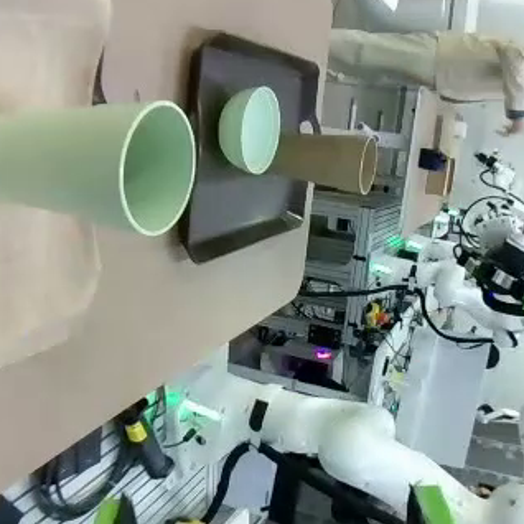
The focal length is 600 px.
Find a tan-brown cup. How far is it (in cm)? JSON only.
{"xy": [328, 159], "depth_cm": 83.4}
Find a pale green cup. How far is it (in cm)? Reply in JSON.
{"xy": [86, 165], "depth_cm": 34.0}
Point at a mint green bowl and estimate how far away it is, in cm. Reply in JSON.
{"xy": [247, 131], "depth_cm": 71.6}
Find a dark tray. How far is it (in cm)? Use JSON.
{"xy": [216, 213], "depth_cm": 79.2}
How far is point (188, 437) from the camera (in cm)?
106.4
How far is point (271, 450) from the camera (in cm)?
107.5
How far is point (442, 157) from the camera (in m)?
2.429
